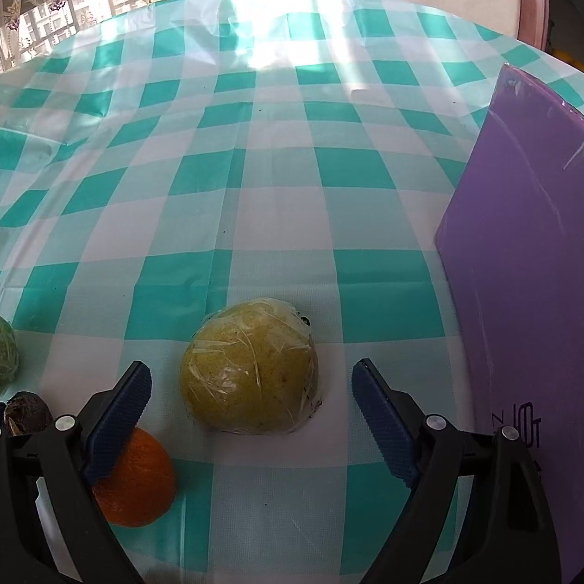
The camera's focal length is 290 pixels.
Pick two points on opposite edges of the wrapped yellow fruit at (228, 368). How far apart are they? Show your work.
Physical size: about 5.6 cm
Edge pixels: (179, 373), (317, 360)
Size in the image = sqrt((317 - 179)^2 + (373 - 360)^2) = 139 px
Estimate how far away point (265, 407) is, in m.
0.097
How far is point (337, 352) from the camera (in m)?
0.126
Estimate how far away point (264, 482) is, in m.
0.099
